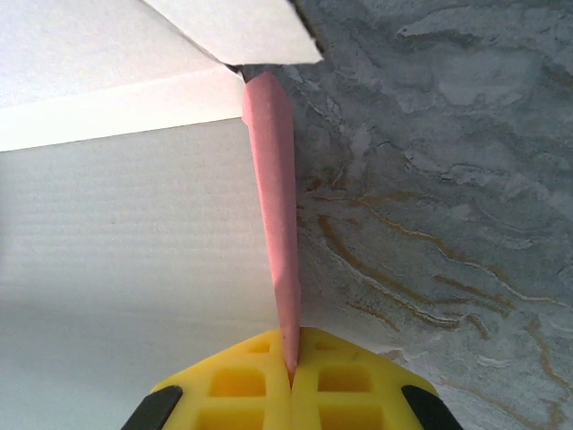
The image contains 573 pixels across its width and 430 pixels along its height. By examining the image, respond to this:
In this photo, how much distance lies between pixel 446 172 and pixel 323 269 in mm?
48

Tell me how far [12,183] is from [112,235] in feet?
0.185

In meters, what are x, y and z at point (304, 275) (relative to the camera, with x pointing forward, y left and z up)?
(0.119, -0.006, -0.020)

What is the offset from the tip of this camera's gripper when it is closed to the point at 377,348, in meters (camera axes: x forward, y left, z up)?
(0.020, -0.028, -0.008)

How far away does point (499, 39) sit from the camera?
9.4cm

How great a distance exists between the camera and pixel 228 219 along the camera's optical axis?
0.384ft

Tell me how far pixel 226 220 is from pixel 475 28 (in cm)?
9.3

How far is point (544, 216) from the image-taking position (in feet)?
0.310

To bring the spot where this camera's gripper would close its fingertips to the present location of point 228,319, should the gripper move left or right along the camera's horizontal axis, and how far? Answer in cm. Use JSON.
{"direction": "left", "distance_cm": 2.1}

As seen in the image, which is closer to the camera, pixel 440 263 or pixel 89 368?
pixel 440 263

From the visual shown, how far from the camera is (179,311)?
0.125m

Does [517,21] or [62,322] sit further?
[62,322]

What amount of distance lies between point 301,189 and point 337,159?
0.015m

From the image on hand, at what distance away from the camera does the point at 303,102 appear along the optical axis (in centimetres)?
11.4

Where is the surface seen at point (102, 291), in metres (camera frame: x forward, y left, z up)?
(0.134, 0.071, -0.029)

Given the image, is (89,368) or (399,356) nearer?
(399,356)

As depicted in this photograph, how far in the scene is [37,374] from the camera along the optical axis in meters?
0.154

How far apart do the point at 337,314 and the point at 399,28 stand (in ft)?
0.298

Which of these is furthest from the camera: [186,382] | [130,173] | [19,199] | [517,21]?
[19,199]

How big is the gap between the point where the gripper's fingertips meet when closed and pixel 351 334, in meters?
0.030

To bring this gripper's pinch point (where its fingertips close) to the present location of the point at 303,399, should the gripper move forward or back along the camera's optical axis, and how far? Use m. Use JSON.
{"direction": "back", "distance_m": 0.034}

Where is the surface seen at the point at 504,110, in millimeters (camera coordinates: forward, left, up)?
(95, -60, 29)

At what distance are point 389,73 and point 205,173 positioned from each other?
0.218 feet

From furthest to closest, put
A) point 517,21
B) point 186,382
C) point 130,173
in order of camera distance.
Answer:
point 130,173 > point 517,21 > point 186,382

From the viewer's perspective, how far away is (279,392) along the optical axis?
0.204ft

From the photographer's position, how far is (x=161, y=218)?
0.123m

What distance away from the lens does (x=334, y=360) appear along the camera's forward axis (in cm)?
7.3
